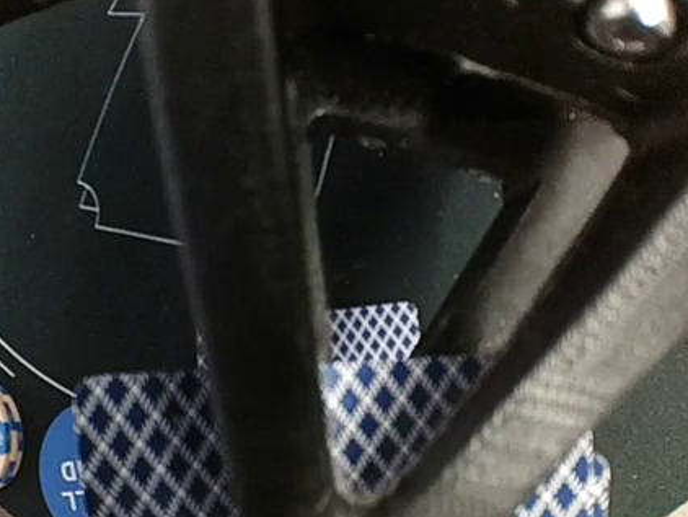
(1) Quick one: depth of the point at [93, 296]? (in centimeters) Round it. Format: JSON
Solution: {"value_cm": 16}
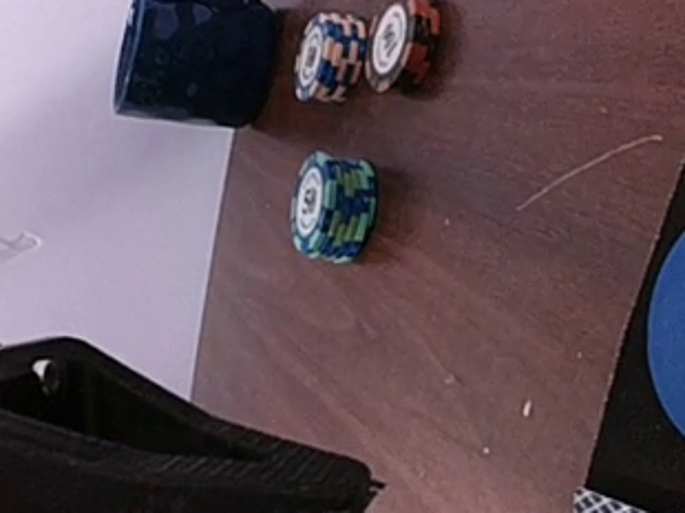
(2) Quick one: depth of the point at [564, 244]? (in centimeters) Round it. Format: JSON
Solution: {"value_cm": 18}
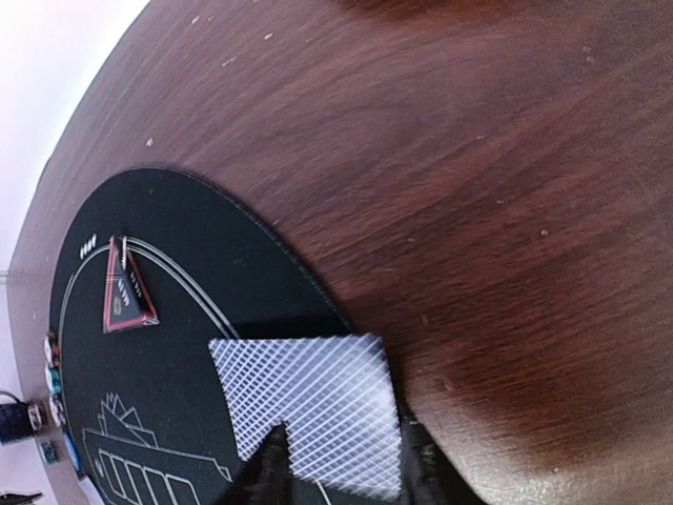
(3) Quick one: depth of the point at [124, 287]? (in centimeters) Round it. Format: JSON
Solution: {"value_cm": 19}
